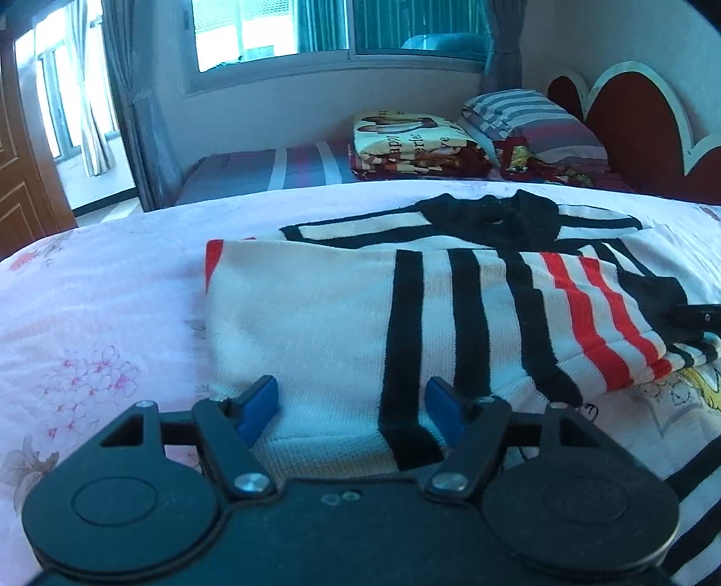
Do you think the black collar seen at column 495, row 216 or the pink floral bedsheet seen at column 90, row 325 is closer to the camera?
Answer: The pink floral bedsheet.
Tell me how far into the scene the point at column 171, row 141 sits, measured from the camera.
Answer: 1.371 m.
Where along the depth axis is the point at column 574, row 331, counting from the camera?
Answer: 0.162 m.
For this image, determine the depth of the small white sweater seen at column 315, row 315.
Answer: 0.186 m.
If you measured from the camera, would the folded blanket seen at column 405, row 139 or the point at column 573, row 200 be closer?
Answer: The point at column 573, row 200.
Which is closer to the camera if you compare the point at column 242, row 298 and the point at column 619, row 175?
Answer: The point at column 242, row 298.
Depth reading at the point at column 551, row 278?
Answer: 0.199 m.
